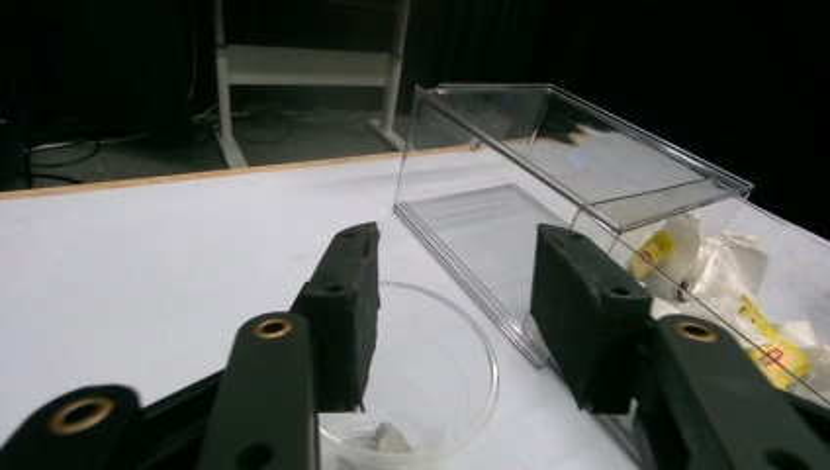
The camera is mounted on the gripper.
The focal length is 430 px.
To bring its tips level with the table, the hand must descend fourteen centimetres.
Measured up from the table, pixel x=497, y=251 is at five centimetres.
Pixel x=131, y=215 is zero centimetres above the table.
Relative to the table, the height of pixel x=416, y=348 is zero centimetres.
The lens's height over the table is twenty-one centimetres.
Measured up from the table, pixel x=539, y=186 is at ten centimetres.
